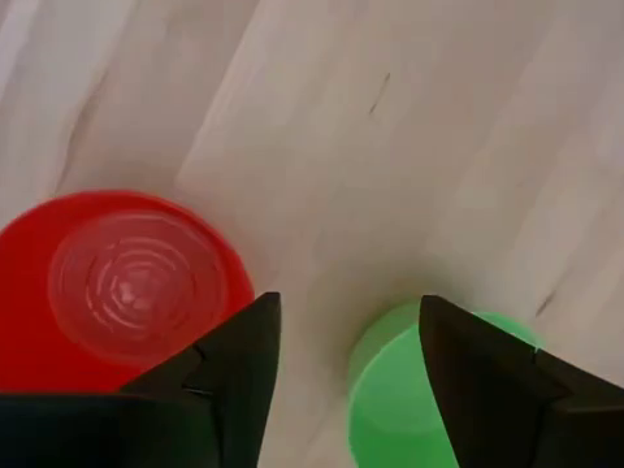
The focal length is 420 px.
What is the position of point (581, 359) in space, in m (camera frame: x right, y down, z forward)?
(0.190, 0.088, 0.293)

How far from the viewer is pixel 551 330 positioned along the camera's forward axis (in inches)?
11.11

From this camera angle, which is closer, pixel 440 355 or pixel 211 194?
pixel 440 355

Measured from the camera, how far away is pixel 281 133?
220 mm

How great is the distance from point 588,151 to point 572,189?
0.079 ft

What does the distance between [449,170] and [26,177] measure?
221mm

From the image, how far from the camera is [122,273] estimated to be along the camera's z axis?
22.0 centimetres

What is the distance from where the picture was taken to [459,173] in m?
0.24

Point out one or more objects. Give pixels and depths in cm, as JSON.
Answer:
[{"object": "red bowl", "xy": [104, 293], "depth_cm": 22.0}, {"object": "green bowl", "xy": [403, 389], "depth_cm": 27.1}]

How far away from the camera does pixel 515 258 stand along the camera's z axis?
264 millimetres

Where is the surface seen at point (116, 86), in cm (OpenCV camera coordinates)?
(-9.4, -7.1, 20.1)

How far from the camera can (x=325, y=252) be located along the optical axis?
0.24 m

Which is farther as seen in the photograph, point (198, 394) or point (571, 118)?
point (571, 118)

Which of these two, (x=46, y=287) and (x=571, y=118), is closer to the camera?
(x=46, y=287)

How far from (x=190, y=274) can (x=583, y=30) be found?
0.847 feet

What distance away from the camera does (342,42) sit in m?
0.21

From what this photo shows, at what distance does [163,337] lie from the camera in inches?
9.09

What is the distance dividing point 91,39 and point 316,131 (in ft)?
0.38
